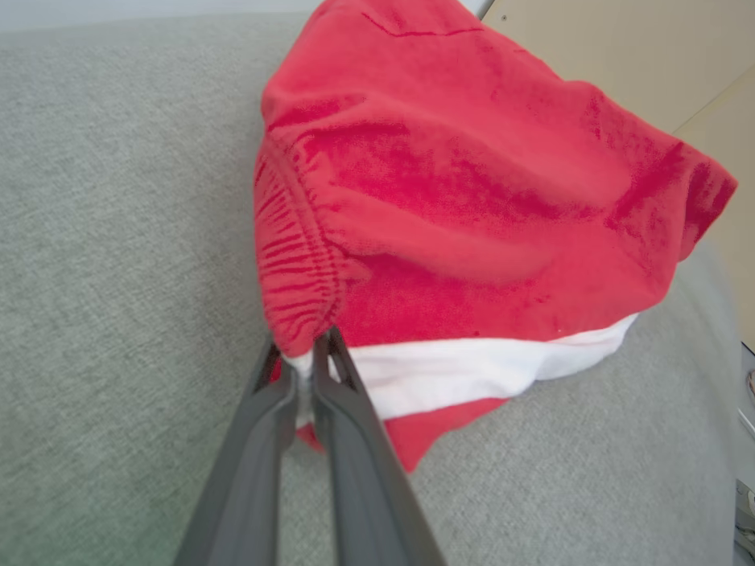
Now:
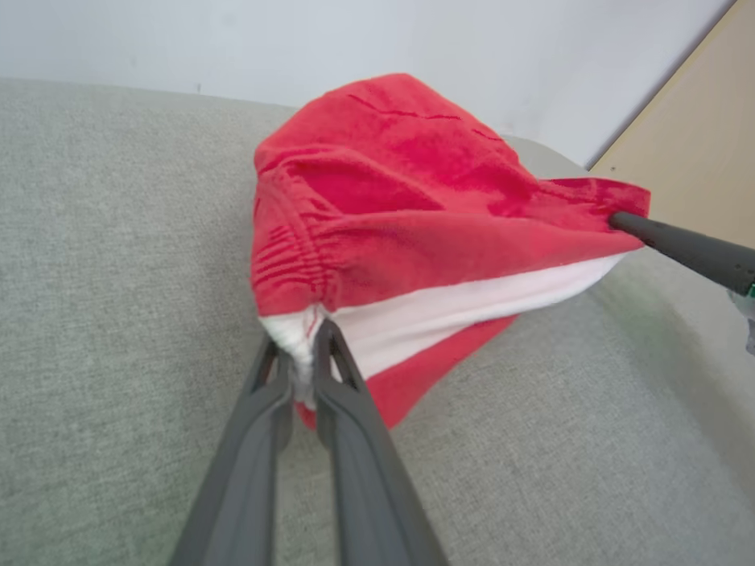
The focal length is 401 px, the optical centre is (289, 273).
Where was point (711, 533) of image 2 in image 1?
out of view
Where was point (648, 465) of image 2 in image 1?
out of view
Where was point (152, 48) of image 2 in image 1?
out of view
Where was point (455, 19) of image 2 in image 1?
out of view
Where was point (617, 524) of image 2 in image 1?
out of view
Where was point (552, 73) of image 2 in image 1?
out of view
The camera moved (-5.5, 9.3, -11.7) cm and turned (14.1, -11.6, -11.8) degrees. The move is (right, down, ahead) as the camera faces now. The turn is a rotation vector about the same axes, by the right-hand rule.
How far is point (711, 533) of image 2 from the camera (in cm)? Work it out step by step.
Match in image 1: out of view, so can't triangulate
Depth by eye ≈ 15.3 cm
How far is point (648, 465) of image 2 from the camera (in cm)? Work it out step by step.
Match in image 1: out of view, so can't triangulate
Depth by eye ≈ 16.7 cm
